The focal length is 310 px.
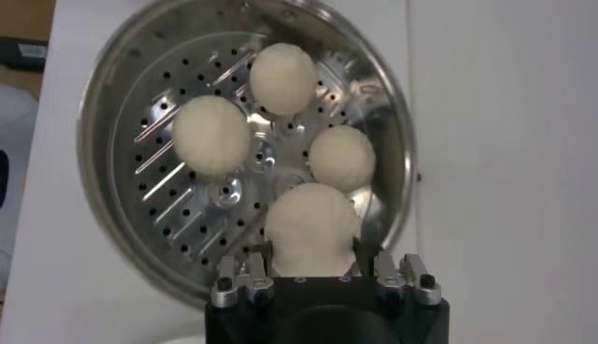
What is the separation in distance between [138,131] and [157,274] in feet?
0.459

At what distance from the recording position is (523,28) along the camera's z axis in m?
0.696

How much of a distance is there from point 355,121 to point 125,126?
238 millimetres

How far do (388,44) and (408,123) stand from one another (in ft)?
1.215

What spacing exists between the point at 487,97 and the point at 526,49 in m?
0.183

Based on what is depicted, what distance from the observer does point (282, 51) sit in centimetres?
30.7

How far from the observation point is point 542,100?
68.7 centimetres

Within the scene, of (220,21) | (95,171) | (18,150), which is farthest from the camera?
(18,150)

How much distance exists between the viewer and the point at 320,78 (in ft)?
1.170

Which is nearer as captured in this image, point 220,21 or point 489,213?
point 220,21

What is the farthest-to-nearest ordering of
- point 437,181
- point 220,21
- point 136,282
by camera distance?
point 437,181
point 136,282
point 220,21

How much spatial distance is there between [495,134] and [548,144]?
152 mm

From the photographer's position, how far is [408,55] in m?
0.631

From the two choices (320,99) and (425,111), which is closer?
(320,99)

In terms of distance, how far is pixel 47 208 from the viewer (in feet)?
1.256

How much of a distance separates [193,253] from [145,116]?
0.464 feet

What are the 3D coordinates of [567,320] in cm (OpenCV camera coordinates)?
(53.6, 28.6, 61.5)

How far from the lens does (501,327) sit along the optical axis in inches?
22.46

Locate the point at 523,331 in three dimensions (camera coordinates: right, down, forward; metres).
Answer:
(0.428, 0.295, 0.585)

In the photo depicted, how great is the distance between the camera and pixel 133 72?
283mm

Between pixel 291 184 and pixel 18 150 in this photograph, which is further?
pixel 18 150

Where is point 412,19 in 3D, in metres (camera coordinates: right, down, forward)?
(0.225, -0.321, 0.619)

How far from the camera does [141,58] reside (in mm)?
282
